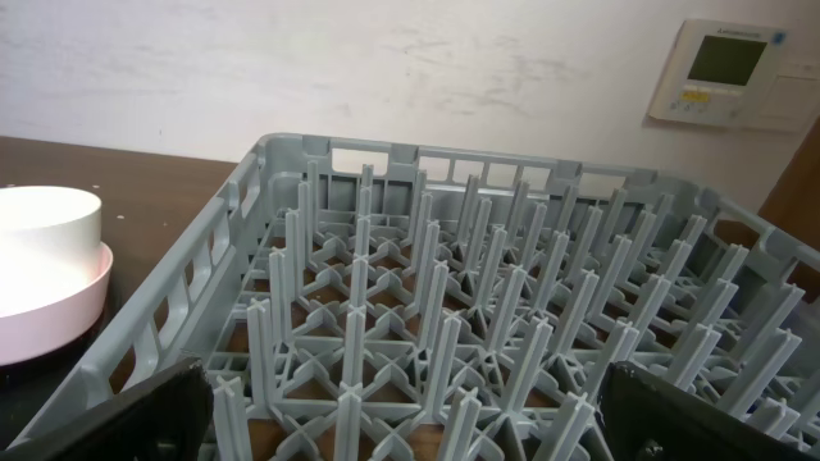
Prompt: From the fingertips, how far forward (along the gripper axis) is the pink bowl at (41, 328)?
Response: 13.5 cm

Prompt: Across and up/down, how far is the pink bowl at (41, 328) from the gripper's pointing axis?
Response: 22.9 cm to the left, then 9.2 cm down

